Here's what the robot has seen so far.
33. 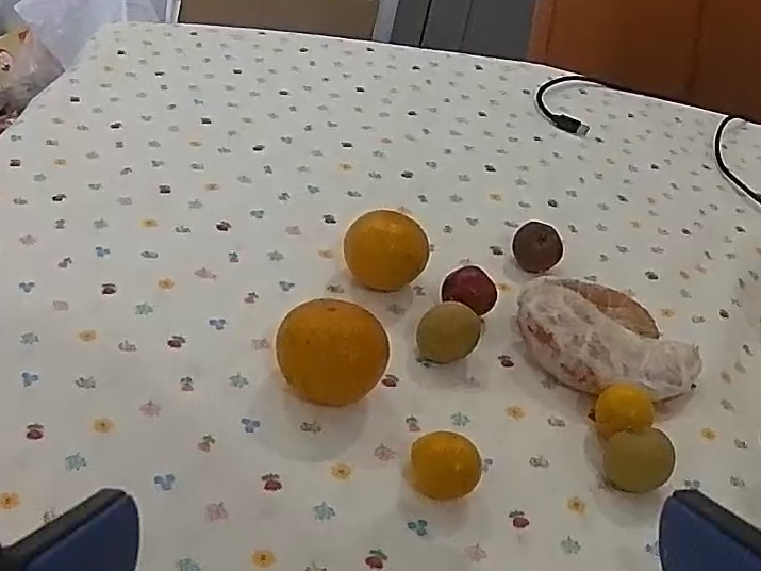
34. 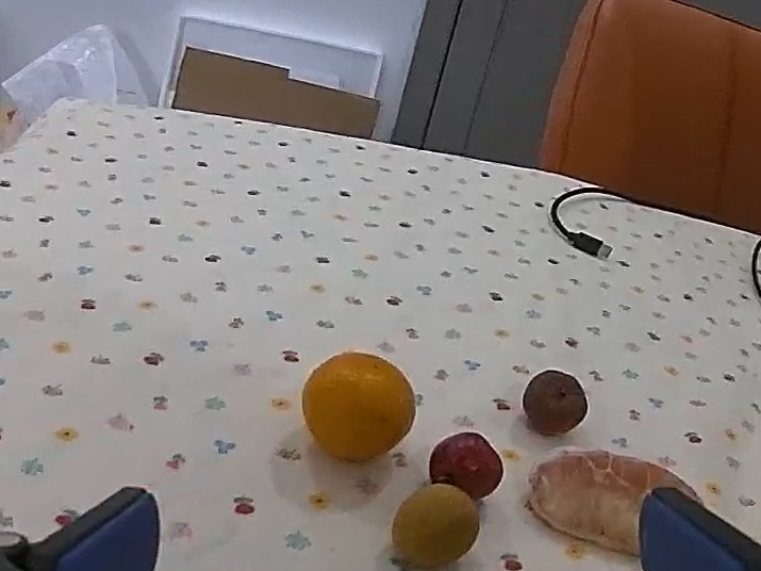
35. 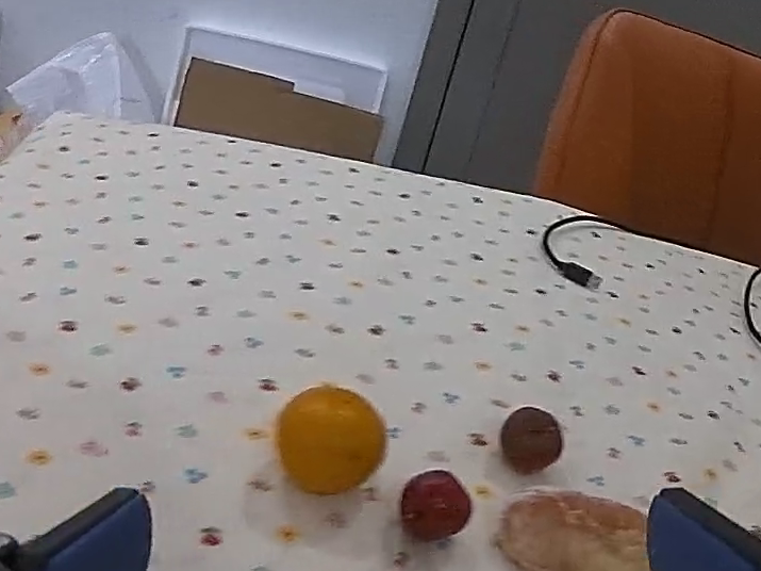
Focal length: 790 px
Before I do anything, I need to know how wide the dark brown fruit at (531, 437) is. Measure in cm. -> 2.7 centimeters.
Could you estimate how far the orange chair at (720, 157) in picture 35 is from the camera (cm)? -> 74.0 centimeters.
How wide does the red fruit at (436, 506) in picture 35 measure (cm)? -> 2.5 centimeters.
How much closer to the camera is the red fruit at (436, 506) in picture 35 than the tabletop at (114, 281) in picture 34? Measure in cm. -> 7.5 centimeters.
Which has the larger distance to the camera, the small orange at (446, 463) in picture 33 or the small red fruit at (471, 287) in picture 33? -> The small red fruit.
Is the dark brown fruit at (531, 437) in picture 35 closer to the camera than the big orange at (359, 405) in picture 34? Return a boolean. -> False
